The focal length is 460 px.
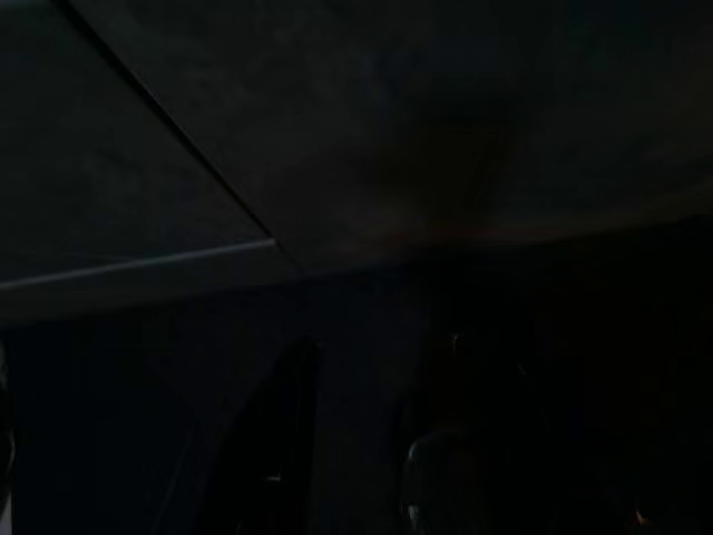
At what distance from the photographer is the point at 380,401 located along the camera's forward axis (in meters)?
0.551
